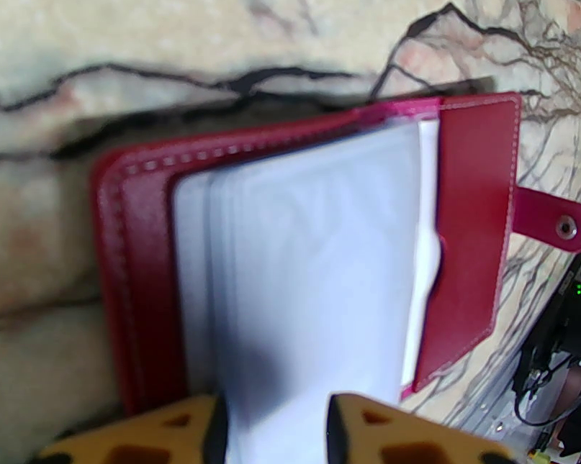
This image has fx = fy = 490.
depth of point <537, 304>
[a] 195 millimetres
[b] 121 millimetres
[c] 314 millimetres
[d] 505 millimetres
[c] 314 millimetres
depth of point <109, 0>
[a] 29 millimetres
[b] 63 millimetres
[b] 63 millimetres
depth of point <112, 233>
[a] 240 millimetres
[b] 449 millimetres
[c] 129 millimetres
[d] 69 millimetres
[d] 69 millimetres
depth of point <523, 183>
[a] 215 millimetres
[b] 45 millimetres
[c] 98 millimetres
[a] 215 millimetres
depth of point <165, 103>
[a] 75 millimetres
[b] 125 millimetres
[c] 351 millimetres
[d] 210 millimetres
[a] 75 millimetres
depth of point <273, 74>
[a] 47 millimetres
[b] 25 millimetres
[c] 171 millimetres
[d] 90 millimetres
[d] 90 millimetres
